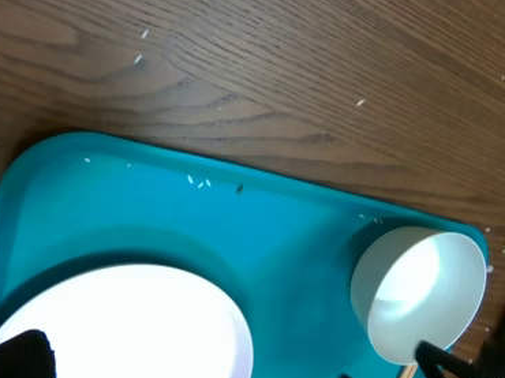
camera depth of the teal tray (cm): 27.8
the white bowl at pixel (418, 285) physical width (cm): 11.4
the white bowl at pixel (418, 285) range from camera (cm): 39.8
